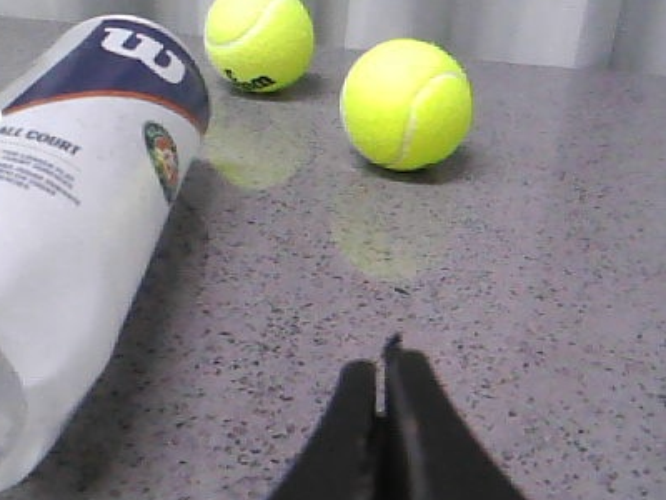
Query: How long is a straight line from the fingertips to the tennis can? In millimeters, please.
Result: roughly 119 millimetres
